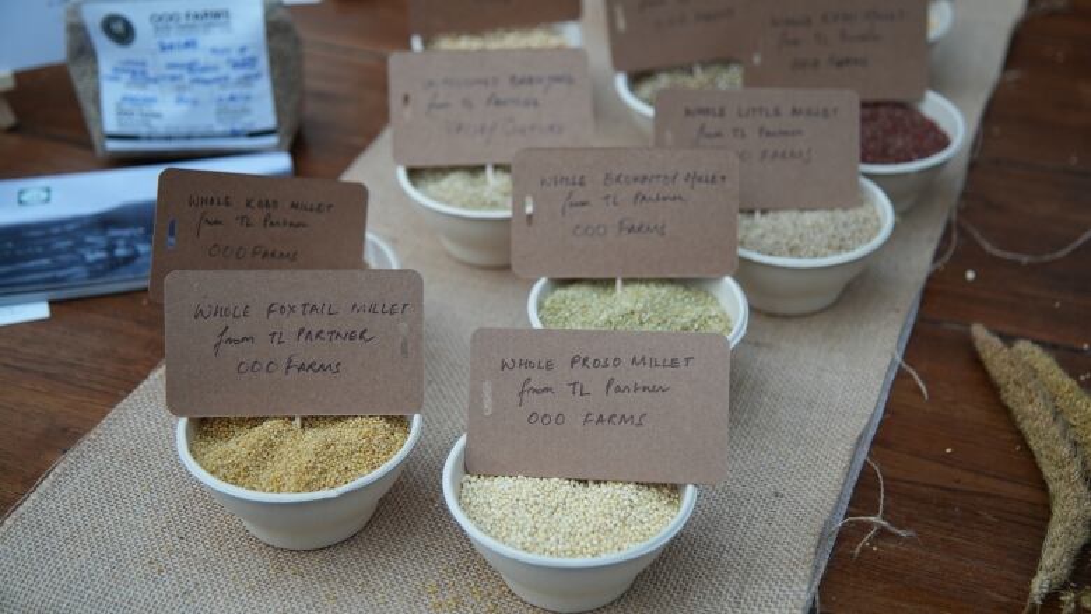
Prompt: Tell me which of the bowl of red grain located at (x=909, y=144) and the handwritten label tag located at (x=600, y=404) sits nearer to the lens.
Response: the handwritten label tag

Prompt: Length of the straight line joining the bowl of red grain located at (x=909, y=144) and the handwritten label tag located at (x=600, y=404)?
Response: 307 millimetres

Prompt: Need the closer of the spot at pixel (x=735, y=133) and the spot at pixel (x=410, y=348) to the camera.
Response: the spot at pixel (x=410, y=348)

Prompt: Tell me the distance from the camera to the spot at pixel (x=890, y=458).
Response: 696 millimetres

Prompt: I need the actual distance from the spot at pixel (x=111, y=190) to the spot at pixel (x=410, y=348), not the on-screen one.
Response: 237 millimetres

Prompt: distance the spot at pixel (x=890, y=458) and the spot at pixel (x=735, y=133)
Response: 186 millimetres

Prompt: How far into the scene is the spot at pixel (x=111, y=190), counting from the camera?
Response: 794 millimetres

